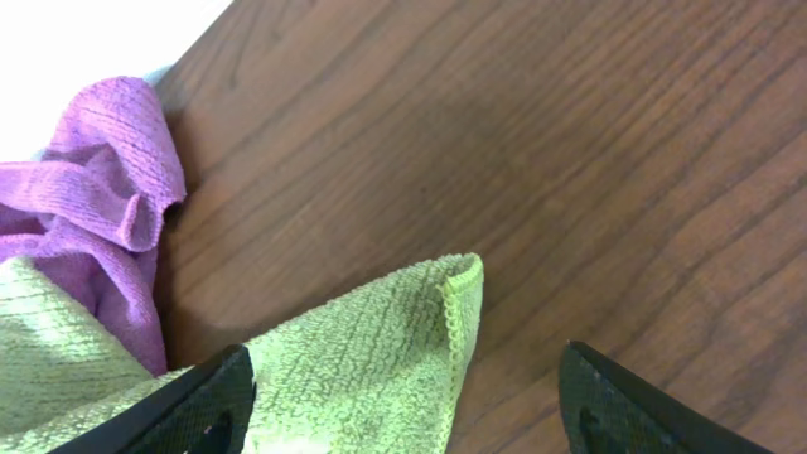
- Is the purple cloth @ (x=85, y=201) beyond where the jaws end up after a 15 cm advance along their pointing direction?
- No
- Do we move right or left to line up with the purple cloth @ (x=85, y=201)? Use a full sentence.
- To bring the tool in line with the purple cloth @ (x=85, y=201), nudge it left.
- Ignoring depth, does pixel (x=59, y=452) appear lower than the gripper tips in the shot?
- Yes.
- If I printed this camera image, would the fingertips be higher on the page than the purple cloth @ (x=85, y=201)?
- No.
